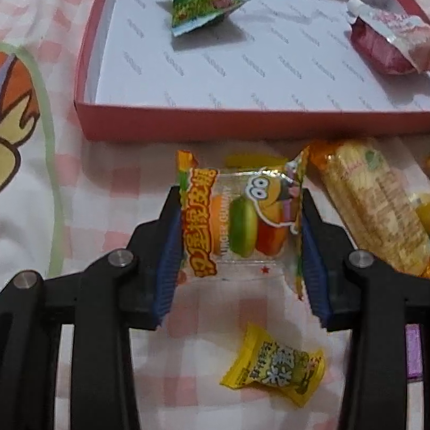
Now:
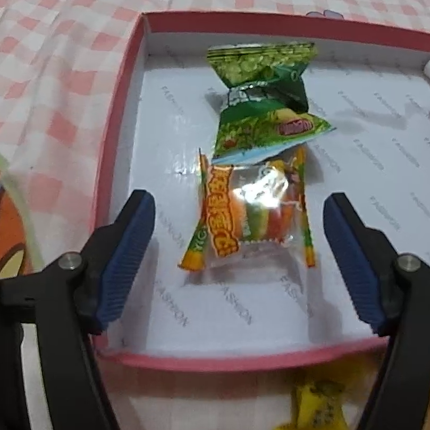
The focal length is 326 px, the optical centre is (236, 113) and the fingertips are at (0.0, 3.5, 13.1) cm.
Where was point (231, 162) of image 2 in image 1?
[183, 29]
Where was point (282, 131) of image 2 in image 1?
[215, 5]
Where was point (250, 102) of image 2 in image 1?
out of view
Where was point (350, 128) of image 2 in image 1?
[264, 19]
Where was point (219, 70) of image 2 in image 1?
out of view
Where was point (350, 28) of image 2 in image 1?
out of view
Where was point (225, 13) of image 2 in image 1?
out of view
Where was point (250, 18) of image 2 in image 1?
out of view
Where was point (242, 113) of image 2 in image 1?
out of view
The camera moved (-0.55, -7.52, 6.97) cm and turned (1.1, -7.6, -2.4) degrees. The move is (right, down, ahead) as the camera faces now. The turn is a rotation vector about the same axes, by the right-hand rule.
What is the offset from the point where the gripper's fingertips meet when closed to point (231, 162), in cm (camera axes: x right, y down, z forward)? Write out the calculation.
Same point in image 1: (183, 29)
Lens distortion: small
Corrected for the turn = (183, 29) rotated by (-1.1, 7.6, 2.4) degrees = (230, 35)
Parallax in y = 35 - 162 = -127 px
Pixels from centre = 35 - 113 = -78 px
Depth = (focal length * move down - pixels from centre * move ahead) / parallax = (326 * (-7.52) - (-78) * 6.97) / (-127) = (-2451.52 - (-543.66)) / (-127) = -1907.86 / (-127) = 15.0 cm
Right of the camera = (x - centre x) * depth / focal length = (231 - 236) * 15.0 / 326 = -0.2 cm
Down from the camera = (y - centre y) * depth / focal length = (162 - 113) * 15.0 / 326 = 2.3 cm
From the fingertips = (right, down, depth) - fingertips = (-0.2, 2.3, 15.0) - (0.0, 3.5, 13.1) = (-0.2, -1.2, 1.9) cm
Would closing now pinch that exact spot? no
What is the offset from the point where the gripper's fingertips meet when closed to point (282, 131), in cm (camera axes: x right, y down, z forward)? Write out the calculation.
Same point in image 1: (215, 5)
Lens distortion: small
Corrected for the turn = (215, 5) rotated by (-1.1, 7.6, 2.4) degrees = (263, 12)
Parallax in y = 12 - 131 = -119 px
Pixels from centre = 12 - 113 = -101 px
Depth = (focal length * move down - pixels from centre * move ahead) / parallax = (326 * (-7.52) - (-101) * 6.97) / (-119) = (-2451.52 - (-703.97)) / (-119) = -1747.55 / (-119) = 14.7 cm
Right of the camera = (x - centre x) * depth / focal length = (282 - 236) * 14.7 / 326 = 2.1 cm
Down from the camera = (y - centre y) * depth / focal length = (131 - 113) * 14.7 / 326 = 0.8 cm
From the fingertips = (right, down, depth) - fingertips = (2.1, 0.8, 14.7) - (0.0, 3.5, 13.1) = (2.1, -2.7, 1.6) cm
Would closing now pinch that exact spot? no
